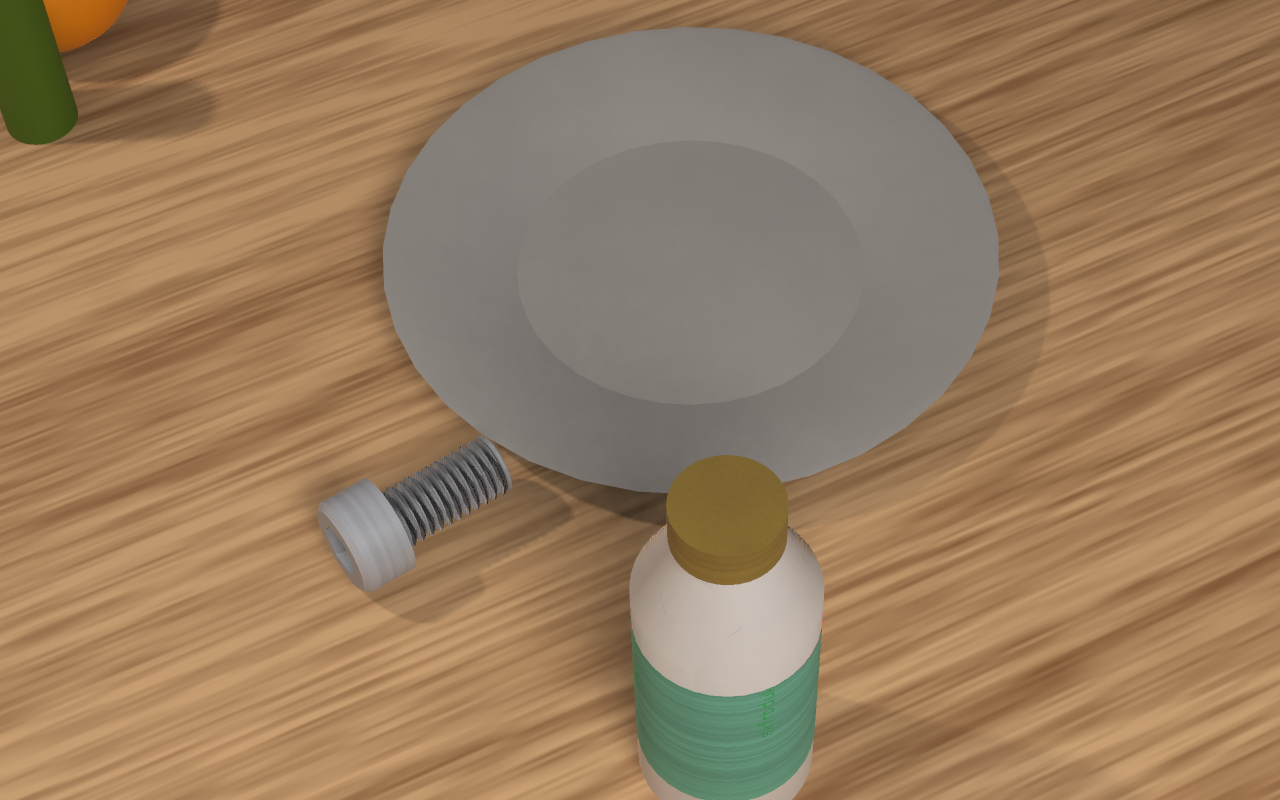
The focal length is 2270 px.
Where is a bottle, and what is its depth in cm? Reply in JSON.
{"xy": [726, 639], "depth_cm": 56.5}
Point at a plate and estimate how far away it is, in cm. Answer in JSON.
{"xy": [690, 257], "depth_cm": 76.0}
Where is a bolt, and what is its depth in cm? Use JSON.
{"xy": [408, 512], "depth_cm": 67.8}
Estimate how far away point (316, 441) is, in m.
0.723
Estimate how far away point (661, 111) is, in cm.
79.6
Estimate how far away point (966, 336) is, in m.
0.721
